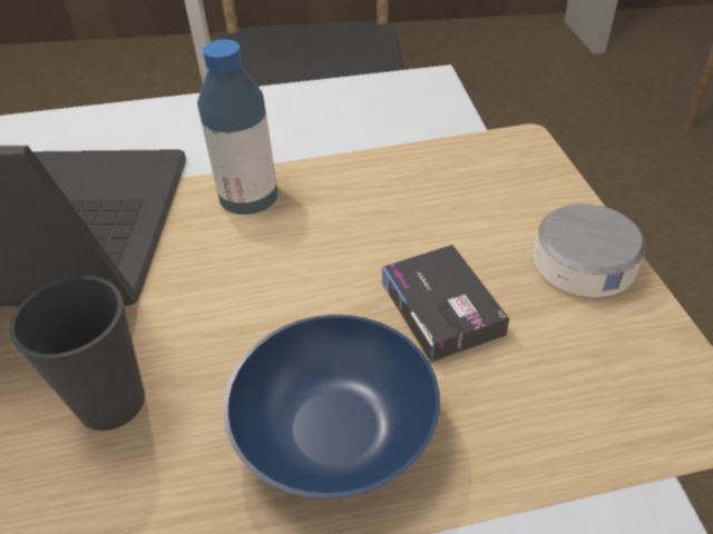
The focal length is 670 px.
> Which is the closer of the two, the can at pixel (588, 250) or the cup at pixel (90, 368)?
the cup
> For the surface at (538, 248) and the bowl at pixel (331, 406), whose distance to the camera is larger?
the surface at (538, 248)
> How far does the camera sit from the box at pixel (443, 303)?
517mm
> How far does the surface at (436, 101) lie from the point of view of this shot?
766mm
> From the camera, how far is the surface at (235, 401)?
446mm
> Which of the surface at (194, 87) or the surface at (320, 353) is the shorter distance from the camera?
the surface at (320, 353)
